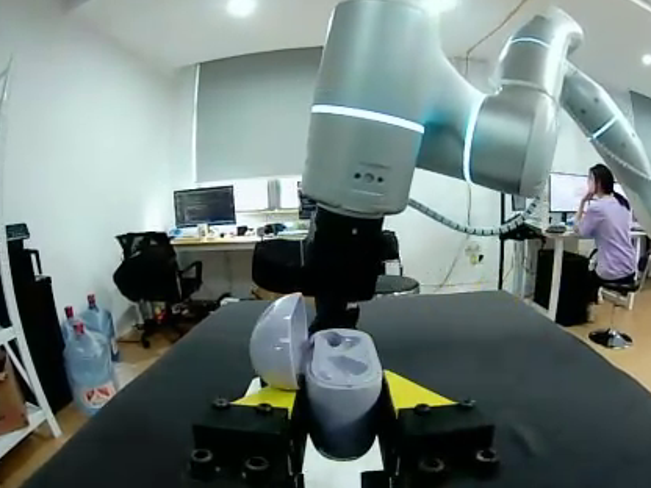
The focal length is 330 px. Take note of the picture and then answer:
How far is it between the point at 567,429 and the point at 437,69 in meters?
0.36

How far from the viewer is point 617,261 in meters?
1.50

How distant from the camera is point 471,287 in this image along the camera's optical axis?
290.7 centimetres

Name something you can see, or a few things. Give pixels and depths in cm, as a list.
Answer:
- earbud case [341, 393]: 9.5 cm

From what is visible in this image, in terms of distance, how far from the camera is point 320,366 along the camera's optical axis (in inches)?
4.05

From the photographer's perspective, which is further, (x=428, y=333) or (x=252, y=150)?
(x=252, y=150)

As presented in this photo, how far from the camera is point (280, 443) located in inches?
2.72

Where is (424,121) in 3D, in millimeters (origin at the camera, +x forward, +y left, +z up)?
(249, -80, 101)

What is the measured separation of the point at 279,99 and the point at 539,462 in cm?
314.3

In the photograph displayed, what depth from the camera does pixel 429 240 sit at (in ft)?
9.55

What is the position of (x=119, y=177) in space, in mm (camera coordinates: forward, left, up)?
(2254, 1667, 540)

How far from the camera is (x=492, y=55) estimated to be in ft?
8.51

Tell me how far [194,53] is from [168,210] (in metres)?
1.55

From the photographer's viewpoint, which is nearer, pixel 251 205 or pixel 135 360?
pixel 135 360

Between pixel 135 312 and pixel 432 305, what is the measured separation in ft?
8.40

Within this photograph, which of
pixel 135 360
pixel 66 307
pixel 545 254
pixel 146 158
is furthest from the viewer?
pixel 146 158

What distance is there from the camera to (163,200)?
288.2 centimetres

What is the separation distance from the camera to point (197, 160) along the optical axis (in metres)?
2.99
